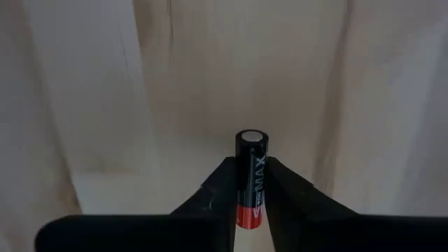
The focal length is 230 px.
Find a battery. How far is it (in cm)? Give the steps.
Position in the image: (251, 178)
Edges: (244, 228), (252, 130)
Span in pixels = √((252 − 244)² + (228 − 130)²) = 98 px
True span ≈ 4.3 cm
Distance from the camera = focal length × true span / span in pixels = 230 × 4.3 / 98 = 10.1 cm
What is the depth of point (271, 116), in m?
0.11
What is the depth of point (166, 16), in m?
0.09
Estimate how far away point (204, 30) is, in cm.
9.6
